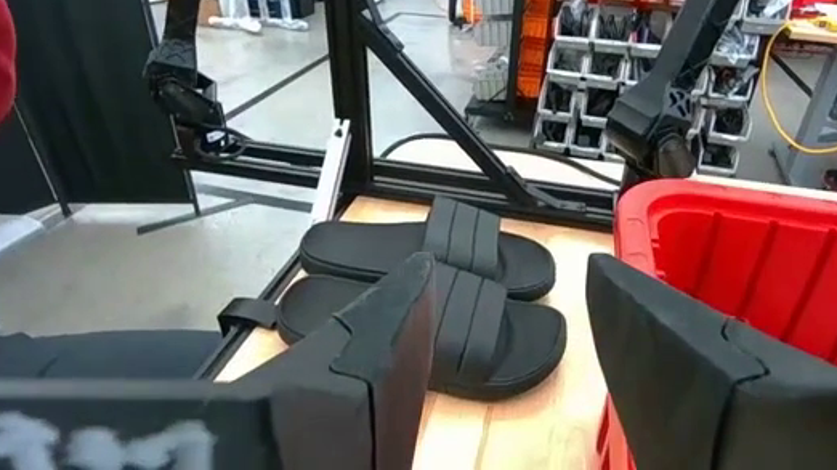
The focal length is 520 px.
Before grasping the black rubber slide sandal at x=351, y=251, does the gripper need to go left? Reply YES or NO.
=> YES.
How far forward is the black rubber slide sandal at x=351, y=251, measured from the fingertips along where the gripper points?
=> About 0.376 m.
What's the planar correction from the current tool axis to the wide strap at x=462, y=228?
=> Left 0.009 m, then down 0.169 m.
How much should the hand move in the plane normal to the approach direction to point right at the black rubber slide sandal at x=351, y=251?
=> Left 0.122 m, then down 0.195 m.
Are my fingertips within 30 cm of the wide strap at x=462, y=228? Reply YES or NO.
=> NO.
